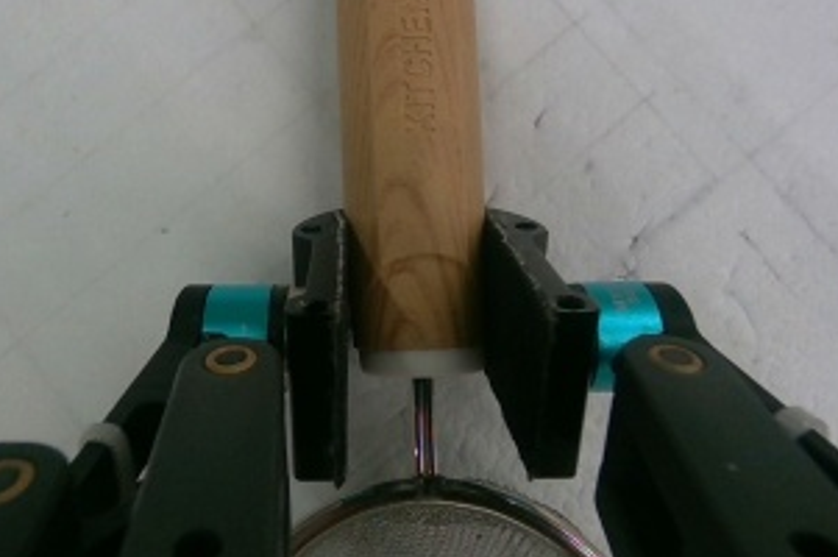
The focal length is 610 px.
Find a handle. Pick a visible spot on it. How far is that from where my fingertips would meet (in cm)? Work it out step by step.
Where the fingertips would meet: at (397, 285), depth ≈ 11.2 cm
Handle: at (413, 204), depth ≈ 8.5 cm
Ahead = object depth − fingertip depth = 8.5 − 11.2 = -2.7 cm
Right of the fingertips ≈ 0.0 cm
Down from the fingertips ≈ -1.3 cm
Straight-line distance = √(ahead² + right² + down²) = √((-2.7)² + 0.0² + (-1.3)²) = 3.0 cm
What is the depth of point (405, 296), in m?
0.085
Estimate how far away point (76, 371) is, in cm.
11.0
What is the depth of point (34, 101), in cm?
11.5
